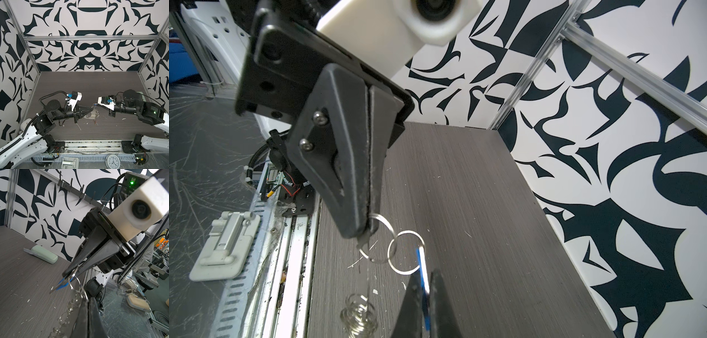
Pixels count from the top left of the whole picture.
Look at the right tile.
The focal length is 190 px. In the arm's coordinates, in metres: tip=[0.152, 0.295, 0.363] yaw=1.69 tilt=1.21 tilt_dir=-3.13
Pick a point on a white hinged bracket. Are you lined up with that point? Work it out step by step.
White hinged bracket: pixel (224, 243)
Going straight down, the gripper lands at: (423, 278)
Gap right in the image ≈ -0.273 m
Gap up in the image ≈ 0.108 m
Image right, in the arm's axes = (cos(yaw), sin(yaw)) = (cos(1.69), sin(1.69)) = (-0.119, 0.993)
Image up, in the arm's axes = (-sin(yaw), cos(yaw)) = (-0.993, -0.119)
Move = gap right × image right + gap up × image up = -0.273 × (-0.119, 0.993) + 0.108 × (-0.993, -0.119) = (-0.075, -0.284) m
Target = tip + move = (0.152, 0.295) + (-0.075, -0.284) = (0.077, 0.011) m
Distance to move = √((-0.075)² + (-0.284)²) = 0.294 m
Lined up (within 0.02 m)? 0.294 ≥ 0.02, so no
